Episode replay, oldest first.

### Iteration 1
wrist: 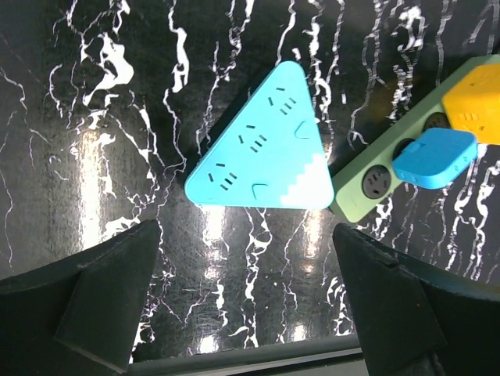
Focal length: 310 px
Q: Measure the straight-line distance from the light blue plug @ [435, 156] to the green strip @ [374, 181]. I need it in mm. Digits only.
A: 60
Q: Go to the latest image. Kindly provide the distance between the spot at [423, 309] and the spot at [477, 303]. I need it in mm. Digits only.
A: 19
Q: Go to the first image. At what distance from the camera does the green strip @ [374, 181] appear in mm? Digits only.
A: 316

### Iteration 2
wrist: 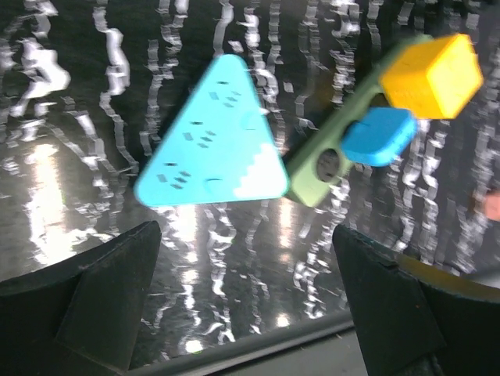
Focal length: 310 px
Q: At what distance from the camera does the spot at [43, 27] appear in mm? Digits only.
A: 231
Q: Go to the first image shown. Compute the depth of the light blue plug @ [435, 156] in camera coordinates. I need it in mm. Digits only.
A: 281
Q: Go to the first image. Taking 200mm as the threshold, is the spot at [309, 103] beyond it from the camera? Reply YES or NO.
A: YES
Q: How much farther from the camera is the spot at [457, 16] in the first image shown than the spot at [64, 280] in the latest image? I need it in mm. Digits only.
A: 263
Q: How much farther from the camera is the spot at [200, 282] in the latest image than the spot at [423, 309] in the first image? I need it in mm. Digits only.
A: 252
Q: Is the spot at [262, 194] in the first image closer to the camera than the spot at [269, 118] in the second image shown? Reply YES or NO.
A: YES
